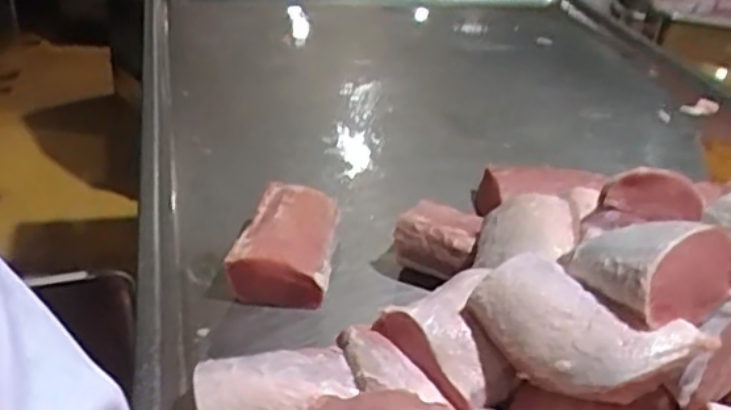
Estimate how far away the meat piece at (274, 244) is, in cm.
98.5
